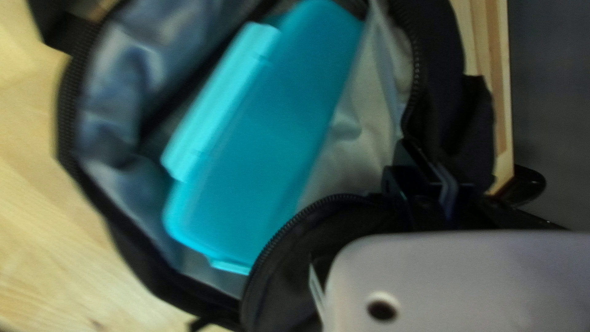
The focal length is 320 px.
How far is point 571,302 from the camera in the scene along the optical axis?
65 mm

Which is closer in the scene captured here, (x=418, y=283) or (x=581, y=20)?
(x=418, y=283)

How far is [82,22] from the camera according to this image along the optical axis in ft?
0.692

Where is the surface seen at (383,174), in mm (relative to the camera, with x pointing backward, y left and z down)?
(-135, -40, 6)

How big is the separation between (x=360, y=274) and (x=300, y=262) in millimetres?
30

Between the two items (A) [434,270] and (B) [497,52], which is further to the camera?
(B) [497,52]

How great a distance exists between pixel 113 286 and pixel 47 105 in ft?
0.541

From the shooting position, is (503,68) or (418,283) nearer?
(418,283)

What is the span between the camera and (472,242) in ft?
0.285

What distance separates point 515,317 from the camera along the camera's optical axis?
0.205 feet

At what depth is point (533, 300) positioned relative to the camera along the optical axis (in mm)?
66

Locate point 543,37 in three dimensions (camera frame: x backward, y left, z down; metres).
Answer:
(-0.567, -0.448, -0.218)

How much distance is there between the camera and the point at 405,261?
8.2cm

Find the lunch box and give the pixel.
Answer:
(264,136)

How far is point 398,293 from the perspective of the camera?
73 millimetres

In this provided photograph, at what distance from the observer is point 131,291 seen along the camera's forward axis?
0.299 m

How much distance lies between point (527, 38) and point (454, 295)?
69.9 centimetres

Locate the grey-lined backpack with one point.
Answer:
[89,184]

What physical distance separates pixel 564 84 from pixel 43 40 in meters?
0.762
